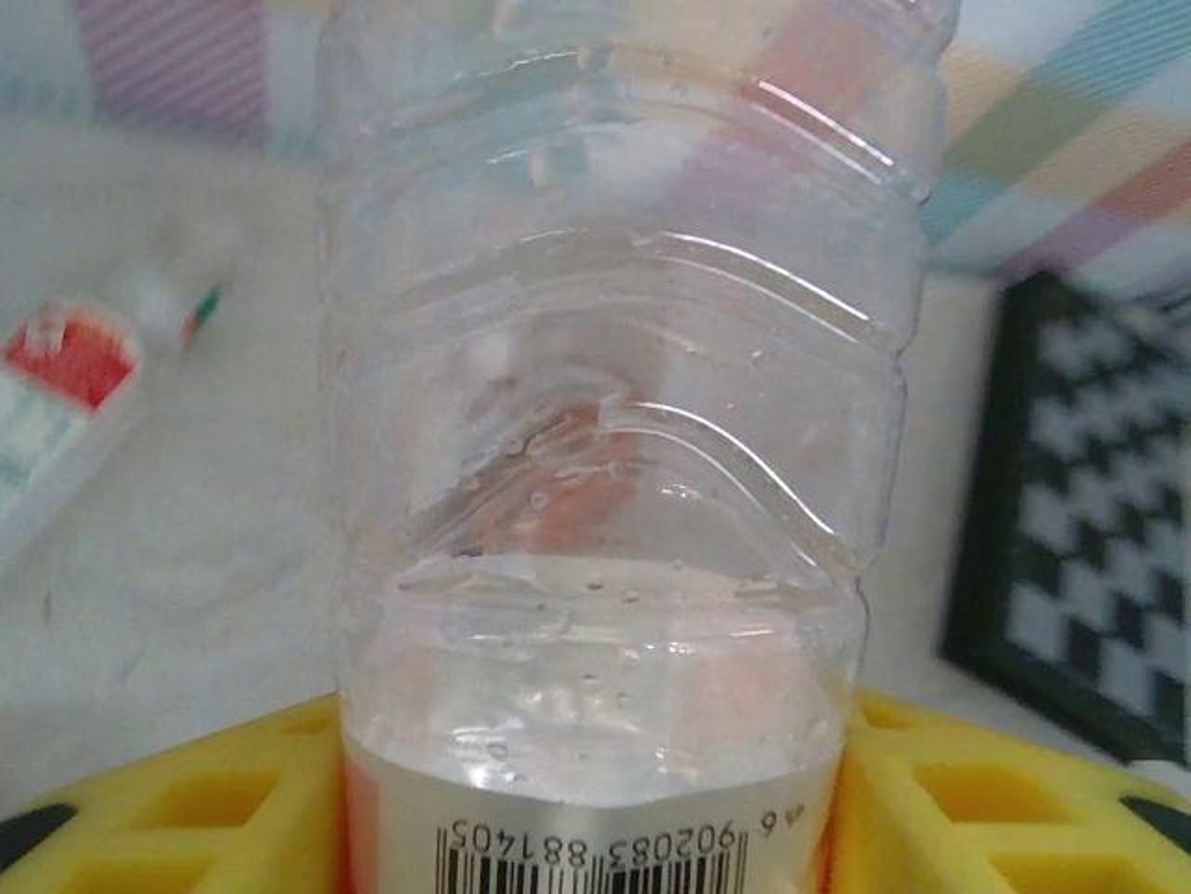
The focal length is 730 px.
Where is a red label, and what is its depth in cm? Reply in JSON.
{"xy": [64, 349], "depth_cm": 29.4}
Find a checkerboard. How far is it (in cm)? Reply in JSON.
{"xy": [1072, 568], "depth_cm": 50.0}
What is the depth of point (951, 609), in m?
0.490
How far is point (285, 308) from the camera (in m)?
0.399
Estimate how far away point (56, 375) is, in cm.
29.0
